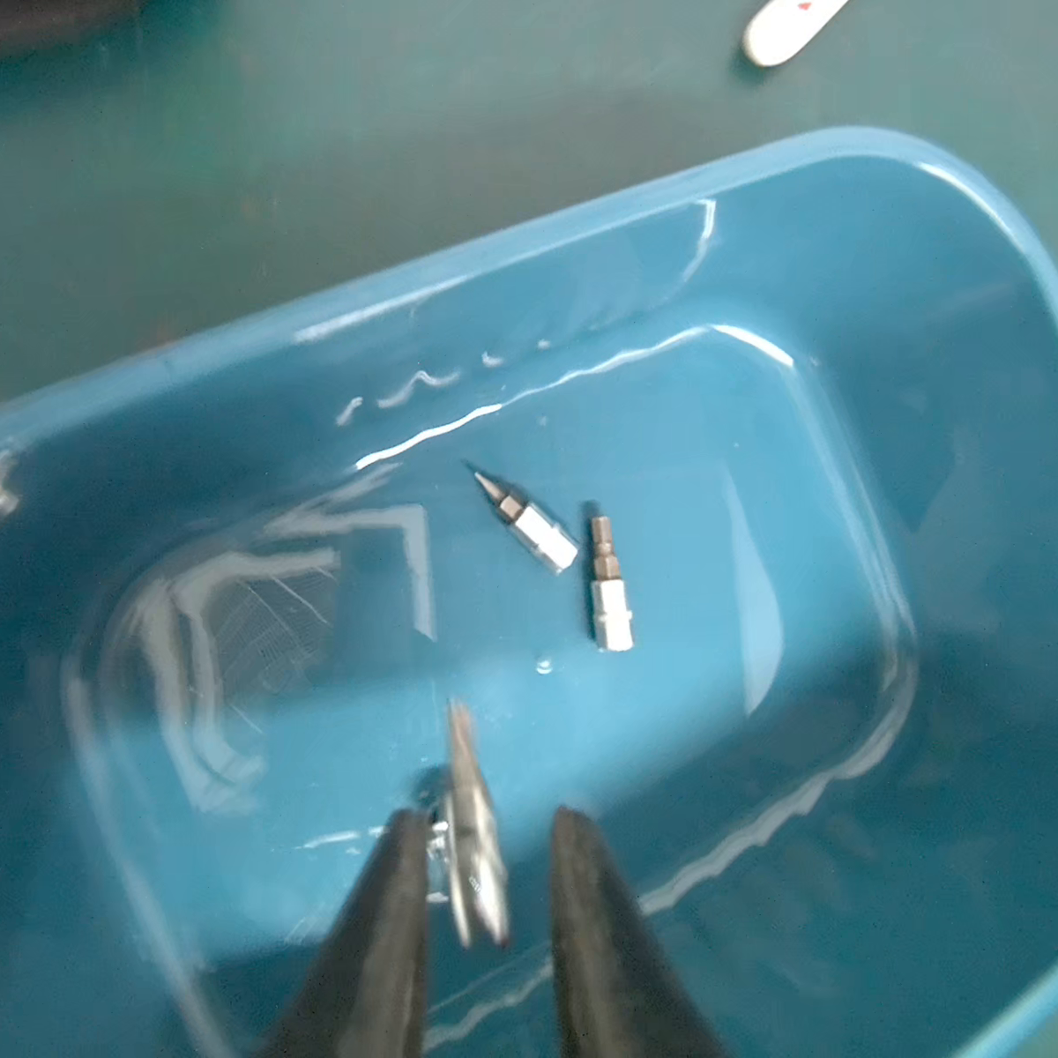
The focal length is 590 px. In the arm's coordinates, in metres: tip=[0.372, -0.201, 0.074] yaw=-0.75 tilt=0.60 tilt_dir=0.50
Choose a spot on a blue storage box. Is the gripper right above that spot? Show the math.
Blue storage box: at (117, 648)
Where the gripper would land: (447, 750)
Gap right in the picture ≈ -0.077 m
Gap up in the picture ≈ 0.027 m
Picture right, in the arm's axes = (cos(yaw), sin(yaw)) = (cos(-0.75), sin(-0.75)) = (0.732, -0.682)
Picture up, in the arm's axes = (-sin(yaw), cos(yaw)) = (0.682, 0.732)
Move = gap right · picture right + gap up · picture up = -0.077 · (0.732, -0.682) + 0.027 · (0.682, 0.732) = (-0.038, 0.072) m
New position = tip + move = (0.372, -0.201) + (-0.038, 0.072) = (0.334, -0.129) m
Length of the move = √((-0.038)² + 0.072²) = 0.081 m
Lined up (within 0.02 m)? 0.081 ≥ 0.02, so no
